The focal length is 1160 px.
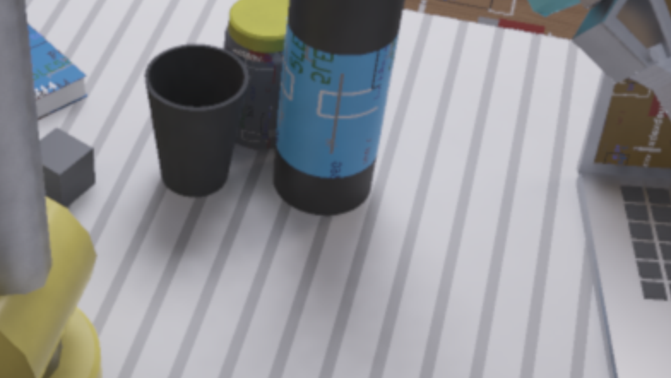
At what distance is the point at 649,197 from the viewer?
0.905 m

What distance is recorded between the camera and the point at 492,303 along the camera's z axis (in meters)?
0.831

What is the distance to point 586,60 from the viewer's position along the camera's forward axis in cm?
103.9

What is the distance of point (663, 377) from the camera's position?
0.786 metres

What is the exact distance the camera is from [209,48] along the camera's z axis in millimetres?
852

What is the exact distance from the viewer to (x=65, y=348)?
0.719m

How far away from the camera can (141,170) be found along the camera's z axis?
0.891m
